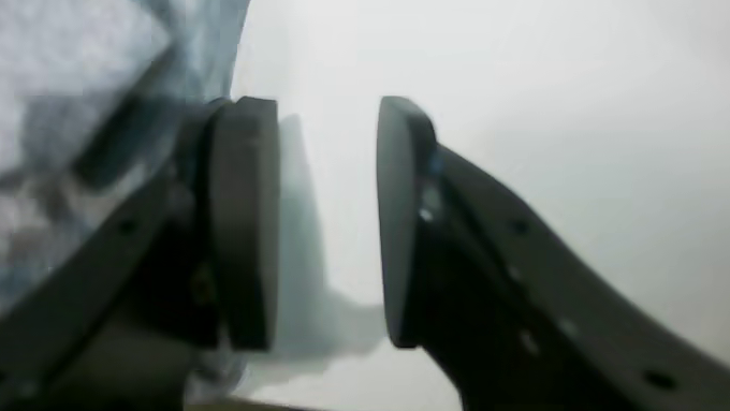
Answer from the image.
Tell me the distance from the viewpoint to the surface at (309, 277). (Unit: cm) 19.8
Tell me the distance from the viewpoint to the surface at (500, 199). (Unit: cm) 8.5
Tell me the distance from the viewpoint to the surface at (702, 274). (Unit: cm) 24.8
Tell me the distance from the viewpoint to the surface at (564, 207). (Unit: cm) 21.7
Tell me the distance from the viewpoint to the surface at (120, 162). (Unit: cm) 15.9
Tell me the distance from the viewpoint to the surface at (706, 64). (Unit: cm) 20.8
